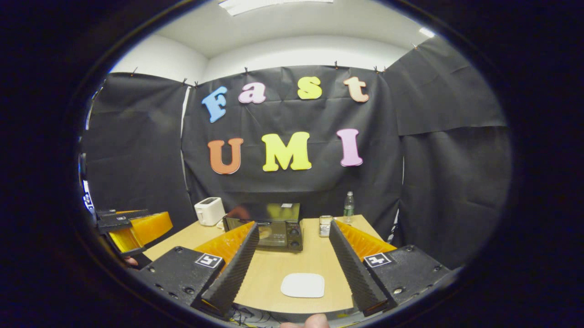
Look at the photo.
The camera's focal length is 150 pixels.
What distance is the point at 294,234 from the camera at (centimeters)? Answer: 54.2 cm from the camera.
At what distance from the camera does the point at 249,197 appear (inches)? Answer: 41.1 in, roughly.
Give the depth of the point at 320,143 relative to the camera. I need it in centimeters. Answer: About 103.9 cm.
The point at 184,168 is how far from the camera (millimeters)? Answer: The depth is 1013 mm.
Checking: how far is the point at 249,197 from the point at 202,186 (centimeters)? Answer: It comes to 42.8 cm.
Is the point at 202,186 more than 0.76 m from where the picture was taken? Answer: yes
